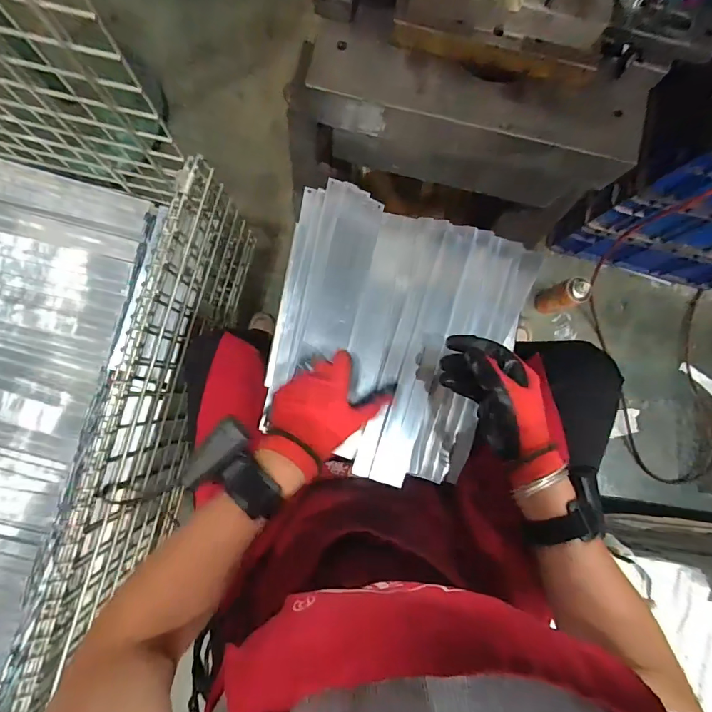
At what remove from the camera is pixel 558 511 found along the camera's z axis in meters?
0.39

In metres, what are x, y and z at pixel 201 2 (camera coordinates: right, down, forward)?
(-0.431, -0.986, 1.200)

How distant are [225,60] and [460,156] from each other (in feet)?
3.34

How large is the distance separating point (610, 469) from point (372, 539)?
1.12 metres

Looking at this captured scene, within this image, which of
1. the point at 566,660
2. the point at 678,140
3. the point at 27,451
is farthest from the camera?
the point at 27,451

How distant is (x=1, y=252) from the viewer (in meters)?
0.89

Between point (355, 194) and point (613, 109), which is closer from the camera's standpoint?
point (613, 109)

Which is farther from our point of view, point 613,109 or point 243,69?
point 243,69

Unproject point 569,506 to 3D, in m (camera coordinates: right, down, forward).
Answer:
(0.197, 0.138, 0.396)

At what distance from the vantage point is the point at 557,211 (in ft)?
2.32

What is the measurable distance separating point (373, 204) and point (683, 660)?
102.2 cm

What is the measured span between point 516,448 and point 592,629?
165 mm

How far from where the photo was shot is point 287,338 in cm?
56.0

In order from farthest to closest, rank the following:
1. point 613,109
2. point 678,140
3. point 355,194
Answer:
1. point 678,140
2. point 355,194
3. point 613,109

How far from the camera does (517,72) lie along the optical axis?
1.467 ft

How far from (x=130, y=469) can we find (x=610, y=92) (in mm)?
835

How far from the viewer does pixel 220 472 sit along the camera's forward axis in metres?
0.38

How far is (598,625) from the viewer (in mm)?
372

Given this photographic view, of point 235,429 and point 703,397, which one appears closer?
point 235,429

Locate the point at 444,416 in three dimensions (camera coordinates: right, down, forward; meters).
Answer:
(0.113, 0.076, 0.546)

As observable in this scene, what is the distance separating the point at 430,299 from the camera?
56.0 cm

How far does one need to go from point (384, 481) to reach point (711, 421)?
127.4cm

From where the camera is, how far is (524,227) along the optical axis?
0.76 m
